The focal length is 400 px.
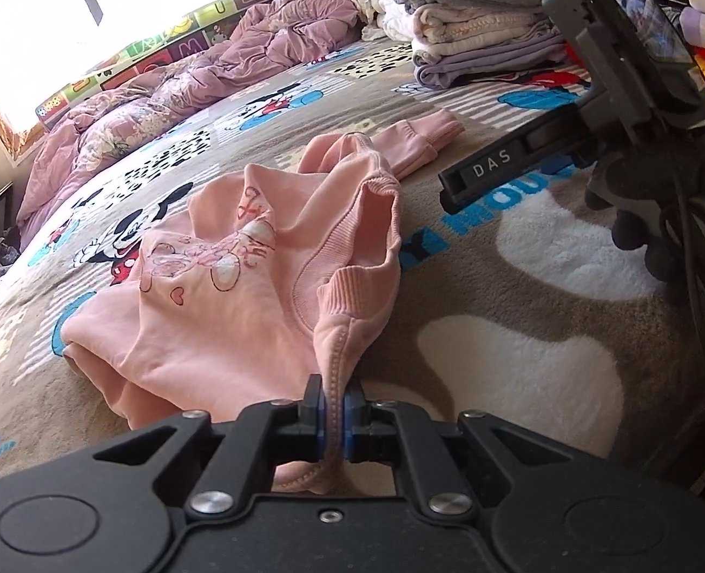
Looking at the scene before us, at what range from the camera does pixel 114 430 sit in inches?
9.09

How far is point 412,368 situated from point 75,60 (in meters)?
2.023

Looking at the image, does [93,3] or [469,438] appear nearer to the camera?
[469,438]

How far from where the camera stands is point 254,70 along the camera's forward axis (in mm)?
1305

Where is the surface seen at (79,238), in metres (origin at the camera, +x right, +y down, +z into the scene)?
(-0.517, -0.093, 0.636)

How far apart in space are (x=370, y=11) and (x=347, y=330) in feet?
4.854

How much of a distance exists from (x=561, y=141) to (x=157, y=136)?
1448mm

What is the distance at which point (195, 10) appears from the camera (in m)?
1.351

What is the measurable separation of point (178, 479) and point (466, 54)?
24.91 inches

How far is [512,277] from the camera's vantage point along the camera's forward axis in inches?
9.12

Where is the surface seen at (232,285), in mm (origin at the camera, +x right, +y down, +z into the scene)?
(-59, 0, 193)

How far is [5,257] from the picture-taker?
128.4cm

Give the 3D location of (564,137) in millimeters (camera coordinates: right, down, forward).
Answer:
(100, -70, 162)

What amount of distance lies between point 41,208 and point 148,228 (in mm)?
1297

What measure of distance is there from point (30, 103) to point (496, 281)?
210.6cm

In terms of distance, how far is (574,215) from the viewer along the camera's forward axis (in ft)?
0.816

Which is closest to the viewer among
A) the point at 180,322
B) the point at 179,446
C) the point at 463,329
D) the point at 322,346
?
the point at 179,446

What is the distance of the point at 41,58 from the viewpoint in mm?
1232

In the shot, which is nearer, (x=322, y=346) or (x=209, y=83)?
(x=322, y=346)

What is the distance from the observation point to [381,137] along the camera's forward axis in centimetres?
39.6

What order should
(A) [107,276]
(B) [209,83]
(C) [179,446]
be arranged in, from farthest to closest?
1. (B) [209,83]
2. (A) [107,276]
3. (C) [179,446]

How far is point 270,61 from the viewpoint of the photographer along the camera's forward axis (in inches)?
52.09

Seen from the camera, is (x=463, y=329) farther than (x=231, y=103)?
No
